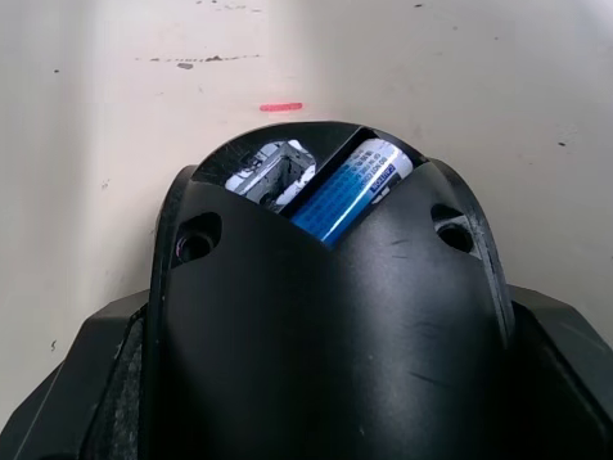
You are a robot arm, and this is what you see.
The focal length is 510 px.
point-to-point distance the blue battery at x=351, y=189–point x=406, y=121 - 53 mm
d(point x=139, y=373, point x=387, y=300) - 38 mm
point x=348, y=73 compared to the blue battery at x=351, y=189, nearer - the blue battery at x=351, y=189
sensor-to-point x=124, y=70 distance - 145 mm
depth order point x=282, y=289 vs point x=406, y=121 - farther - point x=406, y=121
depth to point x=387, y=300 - 77 mm
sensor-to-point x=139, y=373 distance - 72 mm
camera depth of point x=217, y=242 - 84 mm
